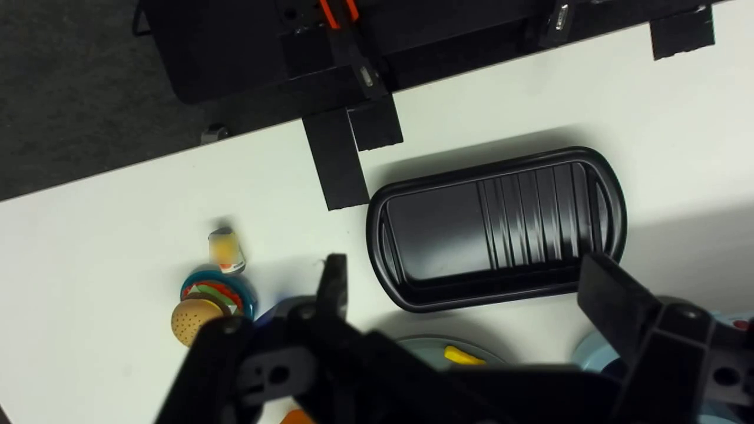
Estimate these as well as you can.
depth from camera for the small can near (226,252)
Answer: 20.2 in
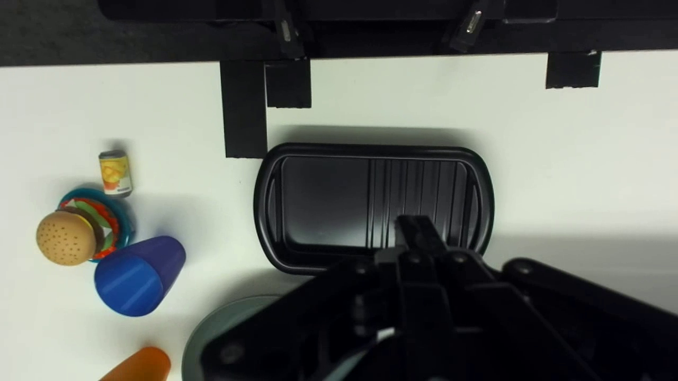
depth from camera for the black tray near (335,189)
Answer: 17.7 in
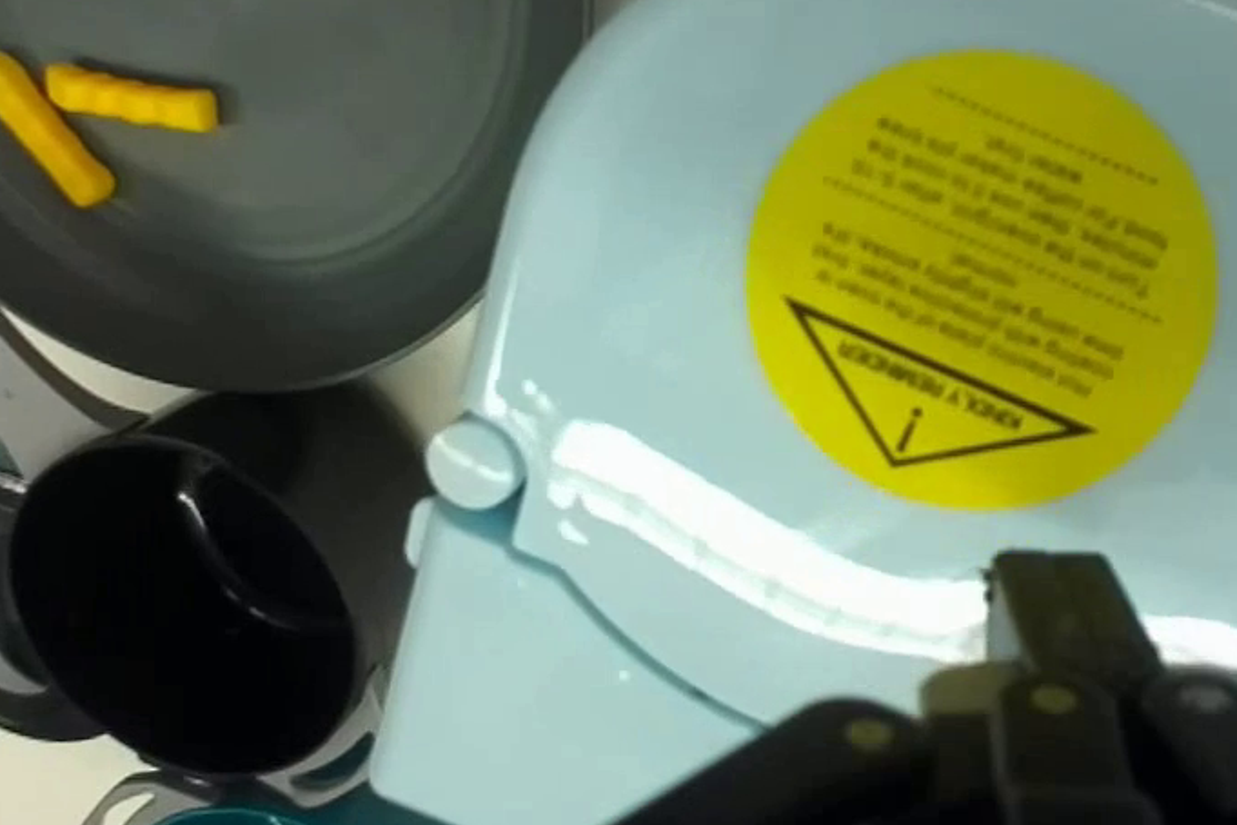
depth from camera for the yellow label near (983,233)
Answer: 7.1 in
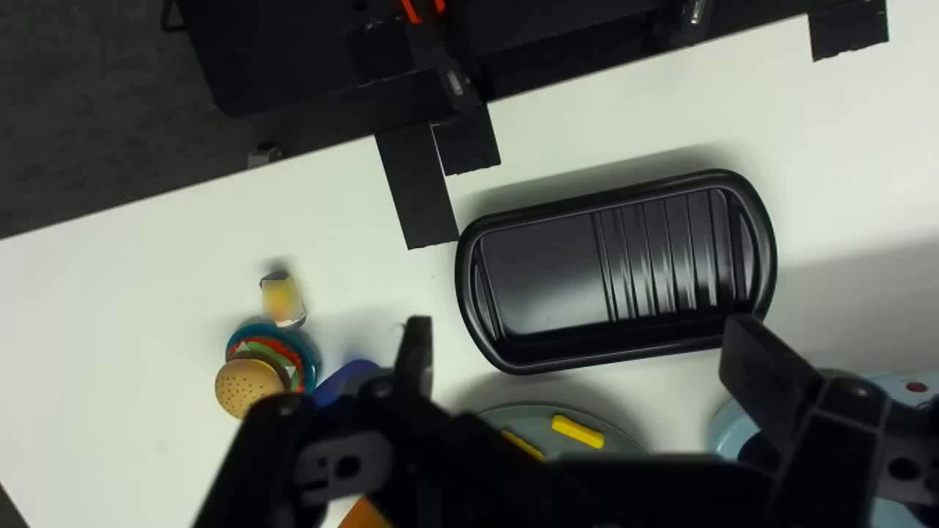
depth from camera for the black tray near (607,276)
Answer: 18.9 in
